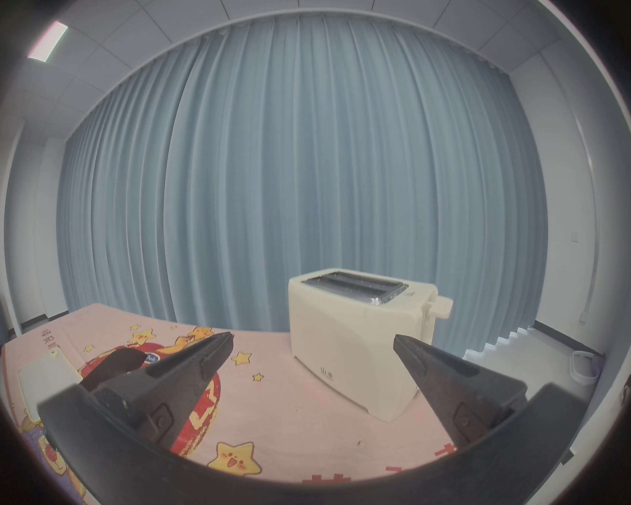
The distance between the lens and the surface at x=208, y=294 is 901 mm.
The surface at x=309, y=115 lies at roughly 772 mm from the camera.
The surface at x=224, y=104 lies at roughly 766 mm from the camera.
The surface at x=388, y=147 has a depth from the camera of 787 mm.
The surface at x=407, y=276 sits 874 mm from the camera.
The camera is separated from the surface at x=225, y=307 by 943 mm.
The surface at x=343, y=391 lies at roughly 201 mm from the camera.
